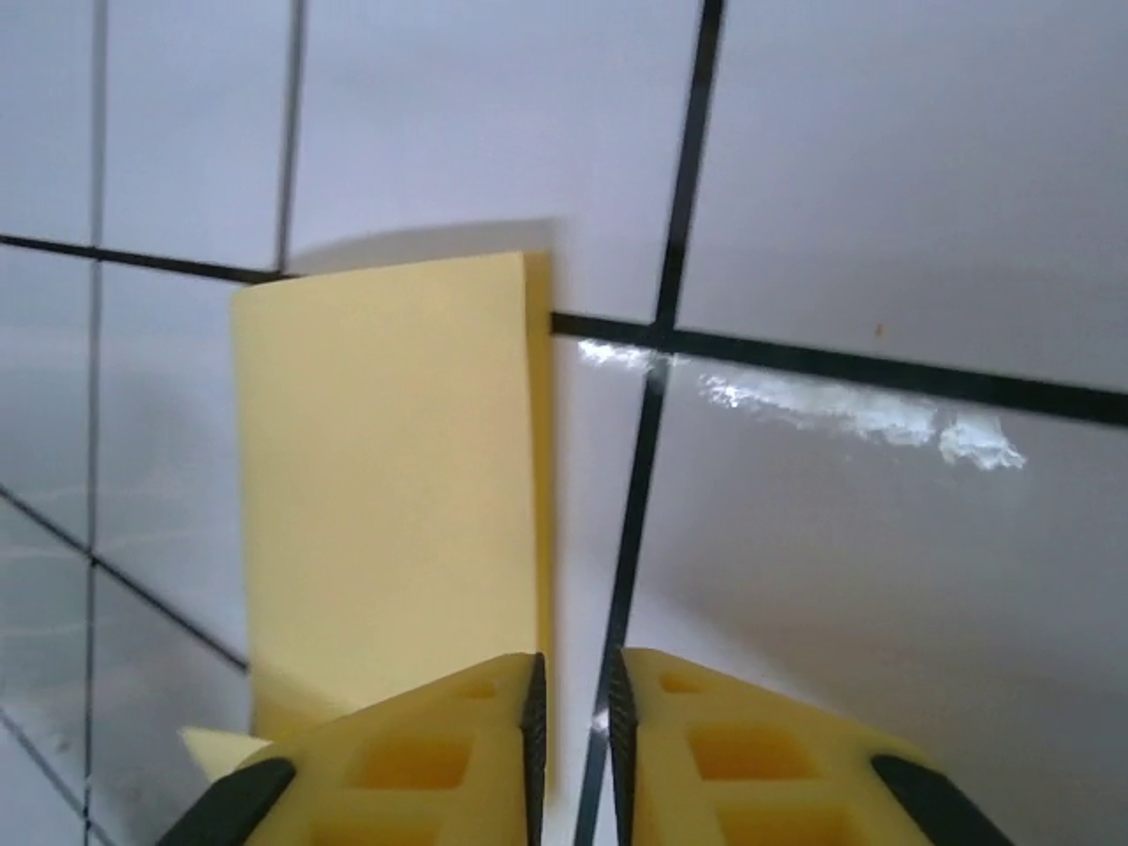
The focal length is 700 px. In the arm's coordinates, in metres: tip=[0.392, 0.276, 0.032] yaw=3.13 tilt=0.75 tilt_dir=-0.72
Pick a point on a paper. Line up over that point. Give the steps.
Paper: pixel (388, 476)
Spot straight below the gripper: (652, 646)
Gap right in the picture ≈ -0.059 m
Gap up in the picture ≈ 0.025 m
Picture right, in the arm's axes = (cos(yaw), sin(yaw)) = (cos(3.13), sin(3.13)) = (-1.000, 0.012)
Picture up, in the arm's axes = (-sin(yaw), cos(yaw)) = (-0.012, -1.000)
Move = gap right * picture right + gap up * picture up = -0.059 * (-1.000, 0.012) + 0.025 * (-0.012, -1.000) = (0.059, -0.026) m
Target = tip + move = (0.392, 0.276) + (0.059, -0.026) = (0.451, 0.250) m
Length of the move = sqrt(0.059^2 + (-0.026)^2) = 0.064 m
Lined up before moving (within 0.02 m)? 0.064 >= 0.02, so no
